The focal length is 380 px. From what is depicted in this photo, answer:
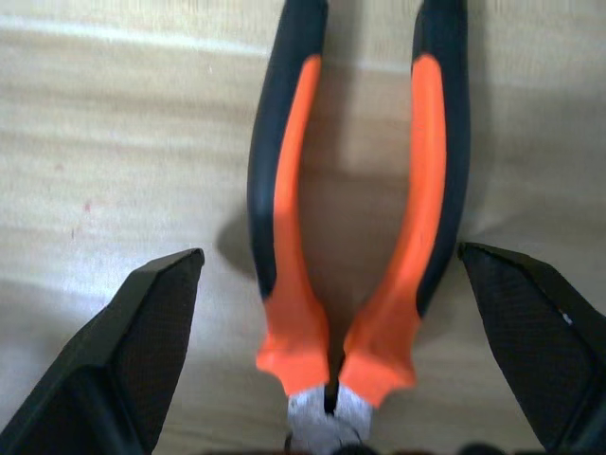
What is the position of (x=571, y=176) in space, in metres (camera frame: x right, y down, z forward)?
(0.075, -0.014, 0.102)

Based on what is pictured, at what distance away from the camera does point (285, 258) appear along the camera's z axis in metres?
0.09

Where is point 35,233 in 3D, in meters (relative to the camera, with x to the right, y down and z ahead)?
(-0.085, 0.002, 0.118)

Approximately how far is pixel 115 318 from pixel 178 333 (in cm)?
1.9

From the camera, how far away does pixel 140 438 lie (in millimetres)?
67

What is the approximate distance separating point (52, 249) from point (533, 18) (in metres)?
0.16

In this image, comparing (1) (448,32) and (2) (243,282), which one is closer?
(1) (448,32)

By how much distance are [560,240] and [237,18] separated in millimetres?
111

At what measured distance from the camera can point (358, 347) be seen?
94 millimetres

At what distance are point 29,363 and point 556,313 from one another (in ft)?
0.51

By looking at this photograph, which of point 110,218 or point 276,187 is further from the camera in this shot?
point 110,218

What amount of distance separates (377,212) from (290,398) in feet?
0.18

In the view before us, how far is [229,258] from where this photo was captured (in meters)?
0.11

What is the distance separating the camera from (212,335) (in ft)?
0.39

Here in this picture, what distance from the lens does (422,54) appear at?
0.290 ft

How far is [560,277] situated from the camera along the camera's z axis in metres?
0.07

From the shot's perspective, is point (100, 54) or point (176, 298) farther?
point (100, 54)

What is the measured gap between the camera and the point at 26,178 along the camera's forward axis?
0.12m

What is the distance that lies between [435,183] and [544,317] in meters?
0.04

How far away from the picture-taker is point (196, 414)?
0.12m

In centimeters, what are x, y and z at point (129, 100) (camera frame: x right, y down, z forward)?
(-5.1, -3.8, 10.9)
